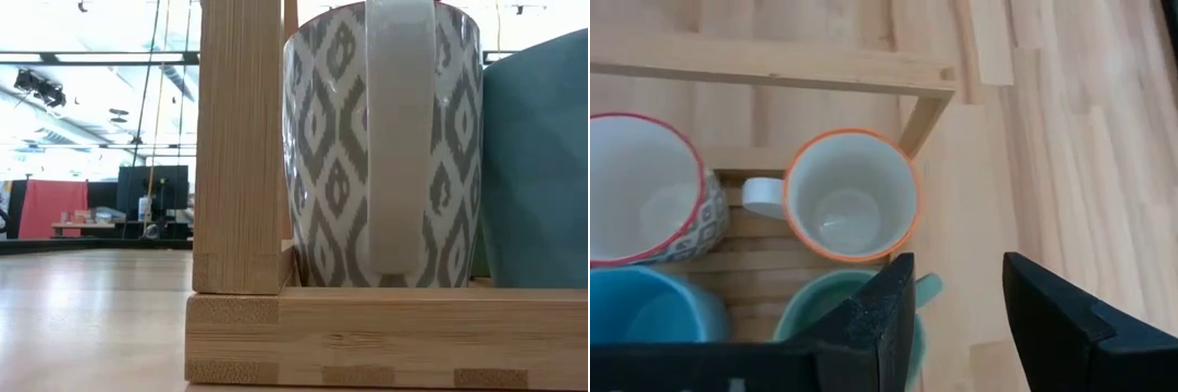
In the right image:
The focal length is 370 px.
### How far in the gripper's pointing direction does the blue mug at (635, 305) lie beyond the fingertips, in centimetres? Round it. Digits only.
12

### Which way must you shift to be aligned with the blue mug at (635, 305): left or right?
left

